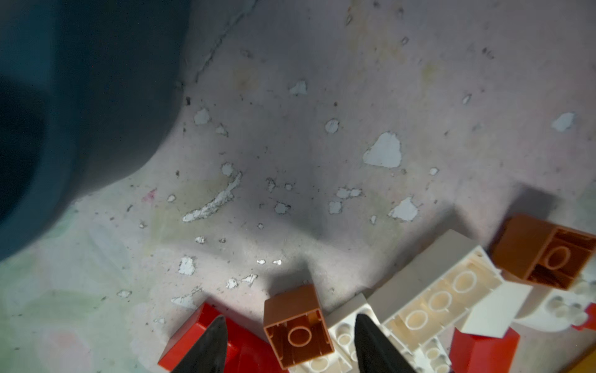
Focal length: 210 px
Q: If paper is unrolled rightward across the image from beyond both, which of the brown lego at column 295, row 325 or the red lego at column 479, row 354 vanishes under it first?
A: the brown lego
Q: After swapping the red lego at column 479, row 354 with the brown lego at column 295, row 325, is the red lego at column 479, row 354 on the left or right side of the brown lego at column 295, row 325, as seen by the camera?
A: left
